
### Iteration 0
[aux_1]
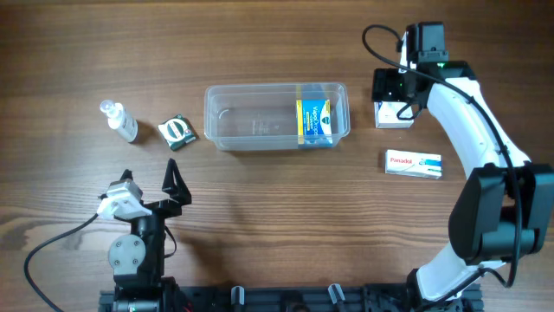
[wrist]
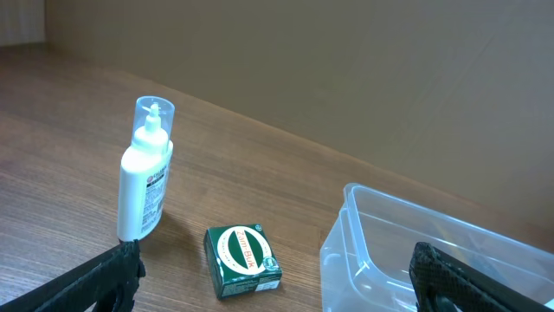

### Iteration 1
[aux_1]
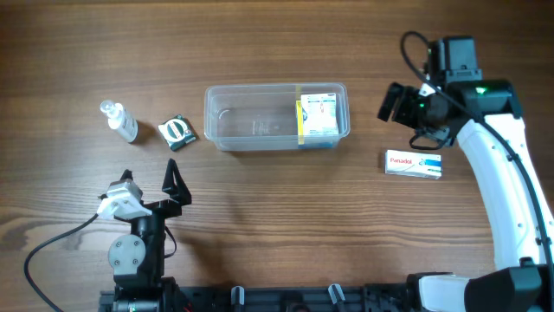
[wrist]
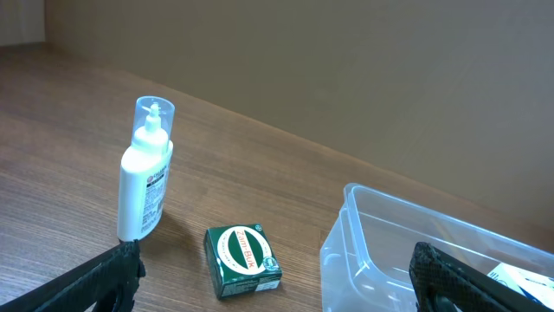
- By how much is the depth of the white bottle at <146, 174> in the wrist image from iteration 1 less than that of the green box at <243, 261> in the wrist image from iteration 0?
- 1.4 inches
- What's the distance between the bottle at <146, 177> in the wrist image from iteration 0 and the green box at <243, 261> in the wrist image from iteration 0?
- 4.6 inches
